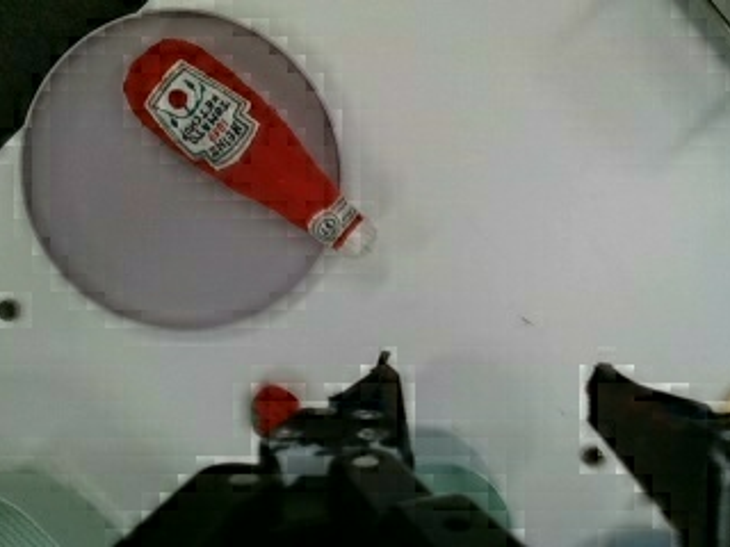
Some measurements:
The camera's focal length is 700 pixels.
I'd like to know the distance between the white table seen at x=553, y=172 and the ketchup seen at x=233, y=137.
24.8cm
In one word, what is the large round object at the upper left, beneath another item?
Plate
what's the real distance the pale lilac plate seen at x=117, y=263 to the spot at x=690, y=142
45.3cm
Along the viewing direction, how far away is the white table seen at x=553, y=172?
55.3cm
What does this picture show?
A red ketchup bottle rests on a round greyish-lilac plate on a white surface, with black gripper fingers and a small red object near the bottom.
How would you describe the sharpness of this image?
Slightly blurry, with blocky compression
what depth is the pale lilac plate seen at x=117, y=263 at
53.4cm
